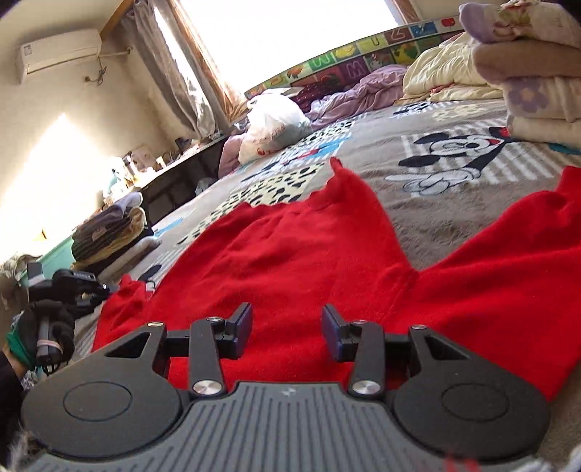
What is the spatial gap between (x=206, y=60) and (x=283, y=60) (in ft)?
2.027

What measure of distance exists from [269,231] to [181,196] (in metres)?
2.197

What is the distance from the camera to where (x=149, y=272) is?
48.2 cm

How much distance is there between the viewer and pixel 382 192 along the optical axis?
318 millimetres

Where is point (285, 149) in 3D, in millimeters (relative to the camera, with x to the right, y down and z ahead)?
(-7, -407, 1097)

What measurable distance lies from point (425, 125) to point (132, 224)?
73.1 cm

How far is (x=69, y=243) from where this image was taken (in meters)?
1.080

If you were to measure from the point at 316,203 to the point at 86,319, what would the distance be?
0.505 m

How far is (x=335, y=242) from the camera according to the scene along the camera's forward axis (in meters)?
0.254

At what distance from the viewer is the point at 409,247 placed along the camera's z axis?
0.207m

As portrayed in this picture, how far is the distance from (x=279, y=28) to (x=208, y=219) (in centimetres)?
161.9

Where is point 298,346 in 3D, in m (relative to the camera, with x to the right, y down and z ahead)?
(0.008, 0.065, 0.166)

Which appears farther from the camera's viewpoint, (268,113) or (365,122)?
(268,113)

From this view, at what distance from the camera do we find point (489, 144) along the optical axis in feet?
0.939

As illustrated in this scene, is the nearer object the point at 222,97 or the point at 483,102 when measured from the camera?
the point at 483,102

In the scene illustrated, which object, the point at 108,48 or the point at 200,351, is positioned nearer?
the point at 200,351

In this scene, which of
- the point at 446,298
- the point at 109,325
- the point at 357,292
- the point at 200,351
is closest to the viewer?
the point at 200,351

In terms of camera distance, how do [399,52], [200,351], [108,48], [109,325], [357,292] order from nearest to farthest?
[200,351]
[357,292]
[109,325]
[399,52]
[108,48]

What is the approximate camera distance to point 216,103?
1.827m

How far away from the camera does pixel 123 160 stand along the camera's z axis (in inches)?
64.47

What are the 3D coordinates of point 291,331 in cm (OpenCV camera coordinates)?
(0.3, 5.9, 17.9)

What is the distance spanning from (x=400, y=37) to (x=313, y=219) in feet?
5.083

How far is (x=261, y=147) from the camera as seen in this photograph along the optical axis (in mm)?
1138
